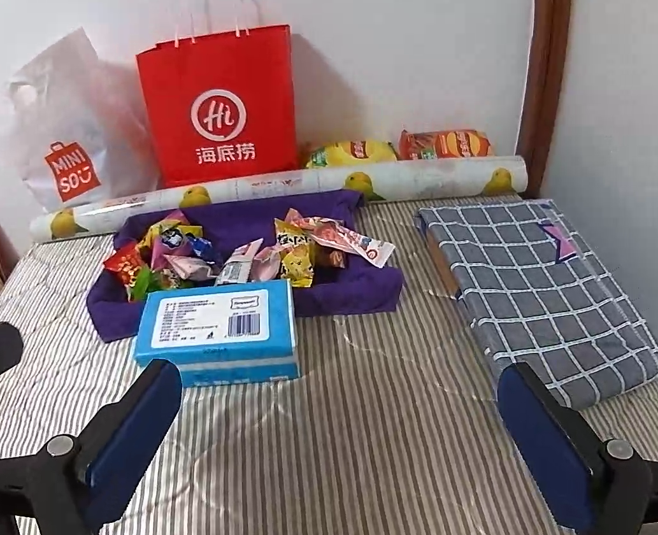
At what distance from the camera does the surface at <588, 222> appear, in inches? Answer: approximately 24 in
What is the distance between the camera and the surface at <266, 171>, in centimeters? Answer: approximately 61 cm
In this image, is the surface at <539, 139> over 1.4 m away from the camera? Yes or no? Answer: no
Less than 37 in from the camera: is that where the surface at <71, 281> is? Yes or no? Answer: yes
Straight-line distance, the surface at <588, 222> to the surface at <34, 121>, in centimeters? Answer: approximately 96 cm
